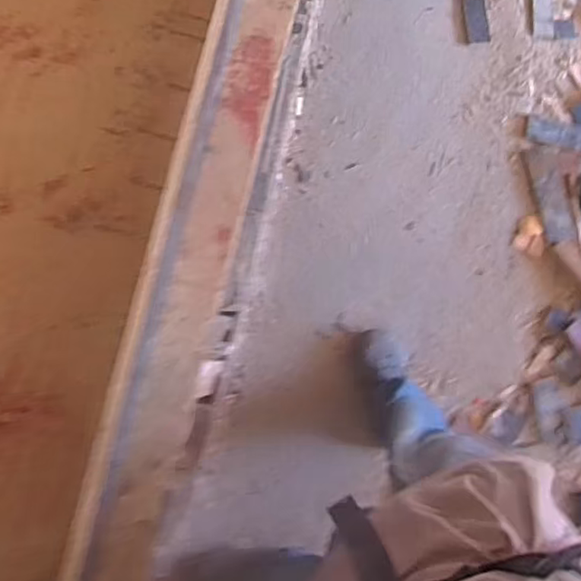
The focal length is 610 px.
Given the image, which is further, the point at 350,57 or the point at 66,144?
the point at 350,57

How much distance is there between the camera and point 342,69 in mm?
1559

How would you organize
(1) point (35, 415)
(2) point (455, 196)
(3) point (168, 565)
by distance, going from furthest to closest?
(2) point (455, 196)
(3) point (168, 565)
(1) point (35, 415)

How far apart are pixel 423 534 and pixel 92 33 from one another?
0.78 meters

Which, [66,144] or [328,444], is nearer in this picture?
[66,144]

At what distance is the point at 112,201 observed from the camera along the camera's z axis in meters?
0.87

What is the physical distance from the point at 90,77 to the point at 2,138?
13.9cm

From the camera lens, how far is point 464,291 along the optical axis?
1.55m

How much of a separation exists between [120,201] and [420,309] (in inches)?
35.20

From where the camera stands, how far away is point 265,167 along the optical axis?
1.44 m

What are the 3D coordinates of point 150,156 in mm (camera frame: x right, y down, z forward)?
(-194, -191, 873)

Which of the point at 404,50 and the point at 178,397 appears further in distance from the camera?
the point at 404,50

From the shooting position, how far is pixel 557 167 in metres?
1.55

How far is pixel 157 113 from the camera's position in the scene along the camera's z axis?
34.54 inches

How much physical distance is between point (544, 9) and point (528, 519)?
5.133 feet

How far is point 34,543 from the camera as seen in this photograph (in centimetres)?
84.5

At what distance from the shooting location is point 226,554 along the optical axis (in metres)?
1.44

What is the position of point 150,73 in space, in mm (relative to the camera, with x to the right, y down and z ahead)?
(-200, -314, 880)

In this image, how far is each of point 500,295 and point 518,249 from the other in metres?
0.13

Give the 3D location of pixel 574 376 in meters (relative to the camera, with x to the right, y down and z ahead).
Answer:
(0.737, 0.223, 1.537)

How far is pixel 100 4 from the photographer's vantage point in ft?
2.89

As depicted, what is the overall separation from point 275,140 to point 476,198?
1.818 ft

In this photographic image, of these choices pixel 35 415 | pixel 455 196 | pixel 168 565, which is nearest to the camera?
pixel 35 415
